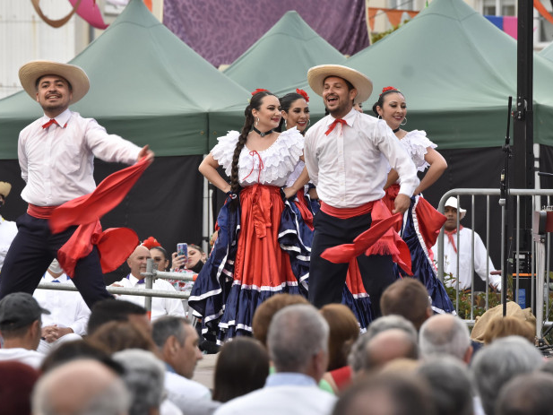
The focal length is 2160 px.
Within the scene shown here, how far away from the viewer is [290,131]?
56.0ft

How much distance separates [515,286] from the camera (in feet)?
56.5

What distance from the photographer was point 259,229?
657 inches

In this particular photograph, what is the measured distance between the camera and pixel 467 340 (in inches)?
351

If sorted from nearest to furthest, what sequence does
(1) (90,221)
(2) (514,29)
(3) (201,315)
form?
(1) (90,221), (3) (201,315), (2) (514,29)

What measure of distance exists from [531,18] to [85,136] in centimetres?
456

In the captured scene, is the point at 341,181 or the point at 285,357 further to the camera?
the point at 341,181

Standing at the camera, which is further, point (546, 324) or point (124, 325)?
point (546, 324)

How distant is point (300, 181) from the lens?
55.6ft

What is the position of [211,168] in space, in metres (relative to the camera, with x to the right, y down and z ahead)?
(-0.53, -0.32, 17.38)

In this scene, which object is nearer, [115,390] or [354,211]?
[115,390]

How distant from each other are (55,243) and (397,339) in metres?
6.72

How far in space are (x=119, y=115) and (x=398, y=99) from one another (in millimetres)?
8360

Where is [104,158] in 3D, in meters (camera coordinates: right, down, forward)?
(-1.16, -0.33, 14.54)

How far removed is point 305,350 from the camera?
802cm

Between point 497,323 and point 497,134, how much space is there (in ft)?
44.7

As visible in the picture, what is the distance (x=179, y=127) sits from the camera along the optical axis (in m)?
25.9

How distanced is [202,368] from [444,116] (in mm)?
9992

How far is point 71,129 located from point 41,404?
9.83m

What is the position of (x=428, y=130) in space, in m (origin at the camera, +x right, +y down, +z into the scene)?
(1.77, -0.89, 25.07)

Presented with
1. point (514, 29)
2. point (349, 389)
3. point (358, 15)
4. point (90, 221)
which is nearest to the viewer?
point (349, 389)

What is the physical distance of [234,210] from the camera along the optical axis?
55.8 feet

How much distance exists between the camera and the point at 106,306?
1048cm
